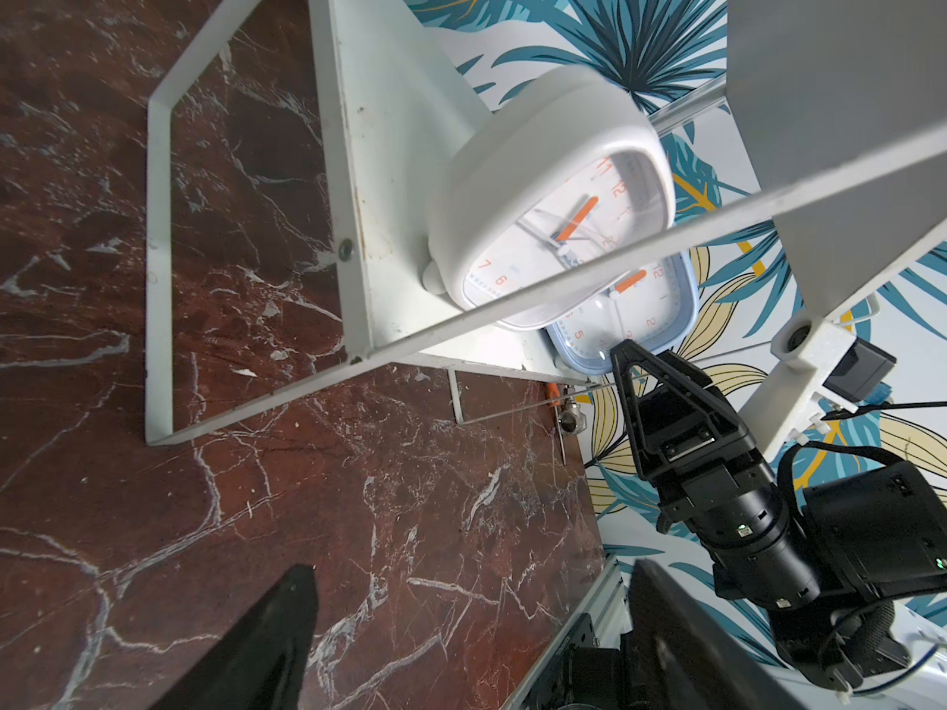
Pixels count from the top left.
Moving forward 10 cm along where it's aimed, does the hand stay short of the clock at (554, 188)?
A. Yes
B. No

B

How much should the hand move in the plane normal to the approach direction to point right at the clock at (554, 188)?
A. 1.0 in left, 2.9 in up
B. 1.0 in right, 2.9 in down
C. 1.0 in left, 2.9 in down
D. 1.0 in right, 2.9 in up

D

